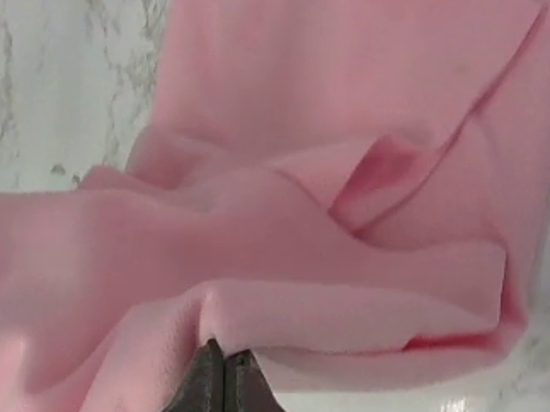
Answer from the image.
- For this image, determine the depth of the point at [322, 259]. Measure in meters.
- 0.268 meters.
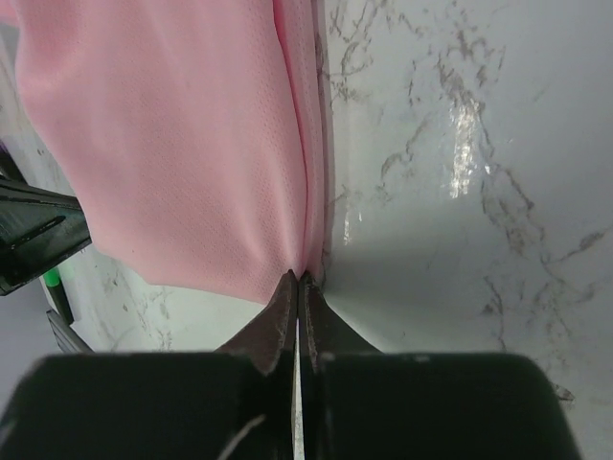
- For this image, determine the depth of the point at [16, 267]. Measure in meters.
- 0.243 meters.
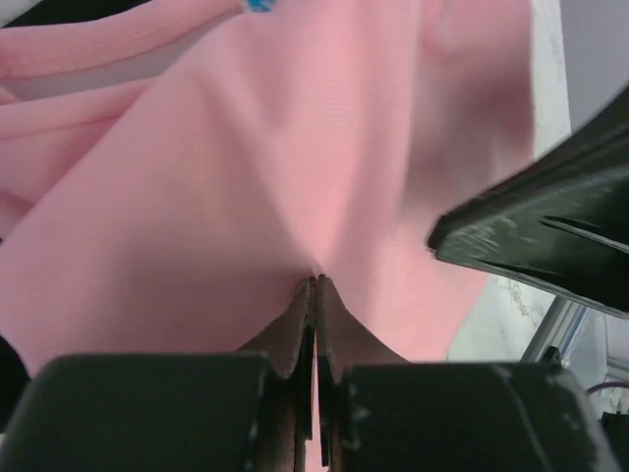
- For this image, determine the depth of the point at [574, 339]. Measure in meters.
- 0.555 meters.
